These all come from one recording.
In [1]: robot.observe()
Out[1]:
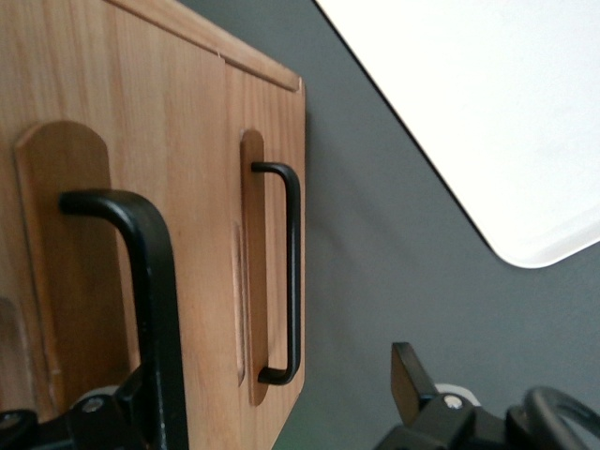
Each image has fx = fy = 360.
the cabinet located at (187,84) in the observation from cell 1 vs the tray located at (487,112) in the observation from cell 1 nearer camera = cabinet
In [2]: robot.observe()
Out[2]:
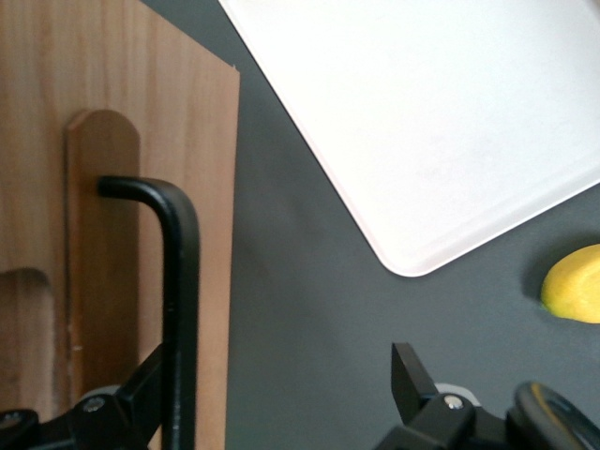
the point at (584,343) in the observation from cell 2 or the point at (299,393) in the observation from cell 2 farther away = point at (299,393) in the observation from cell 2
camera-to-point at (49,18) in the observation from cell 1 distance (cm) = 10.8
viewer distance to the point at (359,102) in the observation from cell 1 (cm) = 34.6
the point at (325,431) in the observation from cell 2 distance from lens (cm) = 40.9
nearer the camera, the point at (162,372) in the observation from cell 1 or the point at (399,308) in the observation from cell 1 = point at (162,372) in the observation from cell 1
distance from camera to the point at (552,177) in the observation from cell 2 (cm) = 32.0
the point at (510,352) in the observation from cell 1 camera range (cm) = 34.5
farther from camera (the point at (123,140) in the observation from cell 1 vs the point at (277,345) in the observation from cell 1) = point at (277,345) in the observation from cell 1
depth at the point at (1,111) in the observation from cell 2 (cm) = 9.3
